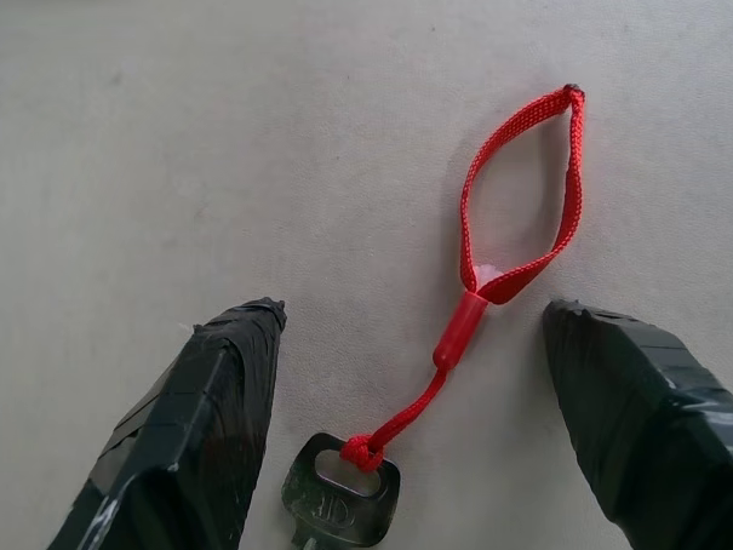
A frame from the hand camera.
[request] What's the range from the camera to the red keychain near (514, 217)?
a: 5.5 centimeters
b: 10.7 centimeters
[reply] b
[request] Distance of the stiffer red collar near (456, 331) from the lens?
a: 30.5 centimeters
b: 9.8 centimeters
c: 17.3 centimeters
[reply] b
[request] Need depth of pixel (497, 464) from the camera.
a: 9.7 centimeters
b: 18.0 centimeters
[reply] a
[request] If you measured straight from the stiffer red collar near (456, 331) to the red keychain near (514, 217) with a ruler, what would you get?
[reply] 3.0 centimeters
